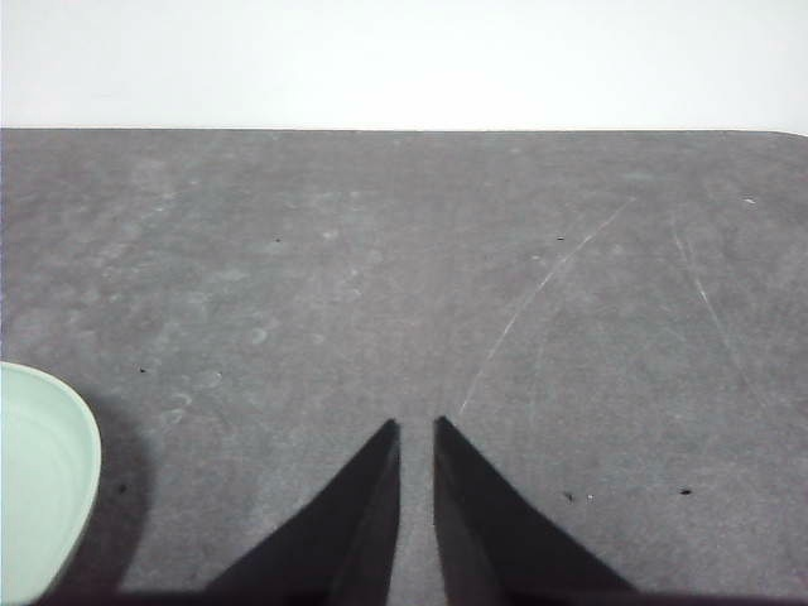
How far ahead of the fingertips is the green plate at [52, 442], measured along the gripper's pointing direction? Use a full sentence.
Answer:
Measured along the approach axis, the fingertips are short of the green plate at [52, 442] by 11.6 cm.
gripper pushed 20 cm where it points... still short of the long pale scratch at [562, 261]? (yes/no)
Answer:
yes
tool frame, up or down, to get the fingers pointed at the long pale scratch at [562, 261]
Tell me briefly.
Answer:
You'd move down.
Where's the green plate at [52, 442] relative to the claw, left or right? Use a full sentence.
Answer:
The lateral correction needed for the green plate at [52, 442] is to the left.
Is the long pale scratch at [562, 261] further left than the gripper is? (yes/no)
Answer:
no
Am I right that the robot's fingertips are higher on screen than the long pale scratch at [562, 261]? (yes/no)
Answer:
No.
